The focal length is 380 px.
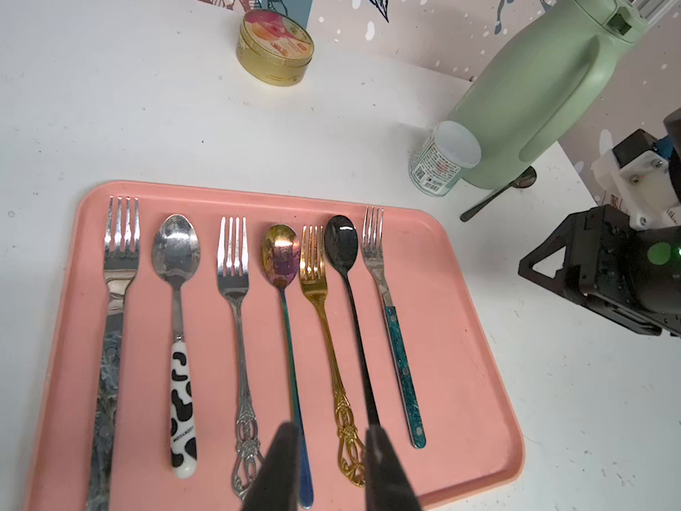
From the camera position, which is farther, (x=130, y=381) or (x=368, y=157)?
(x=368, y=157)

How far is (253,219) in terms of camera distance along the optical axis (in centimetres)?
38.0

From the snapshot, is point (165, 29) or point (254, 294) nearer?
point (254, 294)

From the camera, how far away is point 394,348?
372 mm

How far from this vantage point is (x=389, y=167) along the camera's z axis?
0.510 metres

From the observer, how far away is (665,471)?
0.453 metres

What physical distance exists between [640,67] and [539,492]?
0.724 meters

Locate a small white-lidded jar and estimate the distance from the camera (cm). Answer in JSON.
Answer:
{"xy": [443, 161], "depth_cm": 46.9}

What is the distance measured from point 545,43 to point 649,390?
0.427 meters

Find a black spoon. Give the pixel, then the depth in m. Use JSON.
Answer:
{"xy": [343, 248], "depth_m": 0.385}

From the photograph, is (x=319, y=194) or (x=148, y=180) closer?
(x=148, y=180)

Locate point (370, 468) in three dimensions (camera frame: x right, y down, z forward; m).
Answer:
(0.006, 0.041, 0.084)

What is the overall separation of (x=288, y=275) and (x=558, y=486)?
1.041 feet

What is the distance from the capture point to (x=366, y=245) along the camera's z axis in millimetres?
423

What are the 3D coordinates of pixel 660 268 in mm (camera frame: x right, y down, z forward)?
(212, 7, 258)

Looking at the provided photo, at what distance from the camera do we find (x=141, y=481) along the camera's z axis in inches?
9.95

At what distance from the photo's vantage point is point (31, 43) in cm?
37.1

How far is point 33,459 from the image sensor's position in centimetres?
23.0

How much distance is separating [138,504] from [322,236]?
24.8 cm
